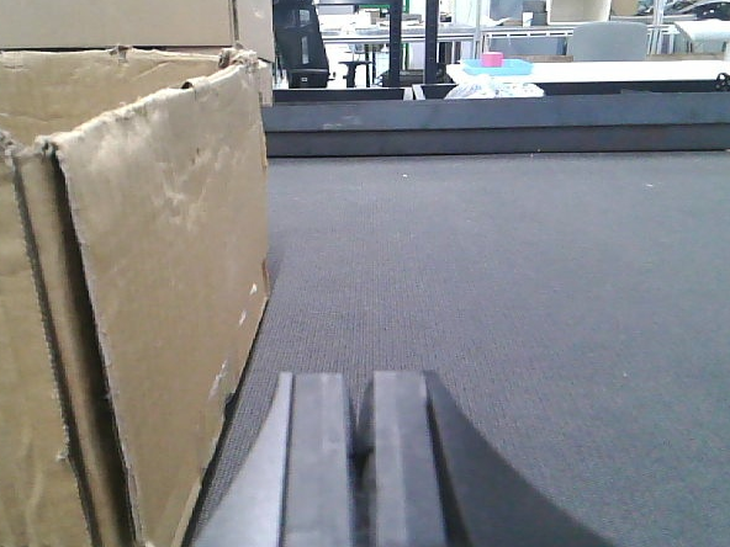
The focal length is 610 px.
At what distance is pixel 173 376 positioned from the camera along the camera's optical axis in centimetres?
25.2

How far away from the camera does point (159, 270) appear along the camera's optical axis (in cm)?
23.1

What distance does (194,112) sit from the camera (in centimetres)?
27.2

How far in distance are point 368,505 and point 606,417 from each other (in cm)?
30.9

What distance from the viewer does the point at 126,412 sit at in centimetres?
20.4

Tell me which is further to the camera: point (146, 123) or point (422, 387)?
point (146, 123)

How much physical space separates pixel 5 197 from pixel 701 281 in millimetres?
511

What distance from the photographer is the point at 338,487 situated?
83 mm

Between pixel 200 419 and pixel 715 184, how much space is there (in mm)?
702

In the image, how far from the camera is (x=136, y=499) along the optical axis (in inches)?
8.54

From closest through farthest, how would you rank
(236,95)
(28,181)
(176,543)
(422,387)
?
(422,387), (28,181), (176,543), (236,95)

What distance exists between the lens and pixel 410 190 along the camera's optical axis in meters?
0.76

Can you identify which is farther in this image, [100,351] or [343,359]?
[343,359]

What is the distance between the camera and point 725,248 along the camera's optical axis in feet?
1.87

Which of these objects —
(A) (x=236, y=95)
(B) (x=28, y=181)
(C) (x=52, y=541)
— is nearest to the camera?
(B) (x=28, y=181)

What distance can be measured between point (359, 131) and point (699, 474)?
0.69 meters

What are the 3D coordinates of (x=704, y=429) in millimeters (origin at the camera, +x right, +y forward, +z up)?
(186, 344, -86)

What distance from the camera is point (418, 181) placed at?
79.5 cm

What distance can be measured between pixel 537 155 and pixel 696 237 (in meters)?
0.33

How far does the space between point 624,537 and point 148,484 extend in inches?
8.05

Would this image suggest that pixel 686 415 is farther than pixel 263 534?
Yes

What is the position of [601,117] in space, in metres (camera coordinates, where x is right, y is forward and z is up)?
(0.342, 0.886, 0.227)

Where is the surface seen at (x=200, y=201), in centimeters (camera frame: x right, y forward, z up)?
(-7.7, 28.3, 3.4)
